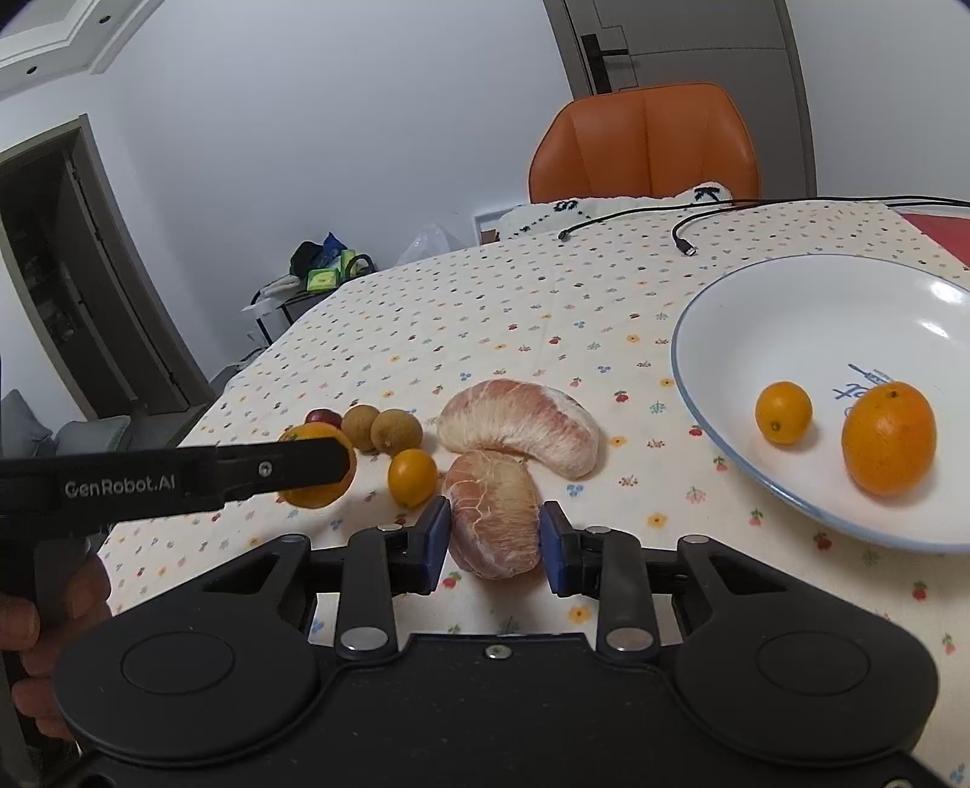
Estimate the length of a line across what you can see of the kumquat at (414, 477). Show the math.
Real span ≈ 2.4 cm
Opposite edges: (388, 488), (437, 468)
Span in pixels = √((437 − 388)² + (488 − 468)²) = 53 px
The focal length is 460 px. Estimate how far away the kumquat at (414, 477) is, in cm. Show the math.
Depth = focal length × real span ÷ span in pixels = 460 × 2.4 ÷ 53 = 20.8 cm
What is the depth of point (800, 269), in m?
0.208
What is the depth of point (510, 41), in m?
1.216
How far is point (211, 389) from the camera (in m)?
2.359
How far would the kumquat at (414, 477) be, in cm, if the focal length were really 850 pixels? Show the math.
Depth = focal length × real span ÷ span in pixels = 850 × 2.4 ÷ 53 = 38.5 cm
